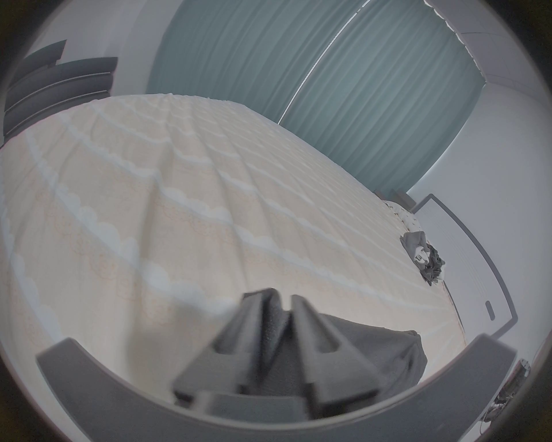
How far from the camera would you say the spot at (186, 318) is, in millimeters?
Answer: 75 mm
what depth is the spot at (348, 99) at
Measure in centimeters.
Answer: 103.9 cm
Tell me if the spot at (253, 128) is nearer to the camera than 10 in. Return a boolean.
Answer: False
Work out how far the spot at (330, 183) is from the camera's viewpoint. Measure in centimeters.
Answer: 48.7 cm
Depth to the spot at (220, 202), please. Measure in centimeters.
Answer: 15.5 cm
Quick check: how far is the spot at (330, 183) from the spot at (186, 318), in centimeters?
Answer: 51.6 cm
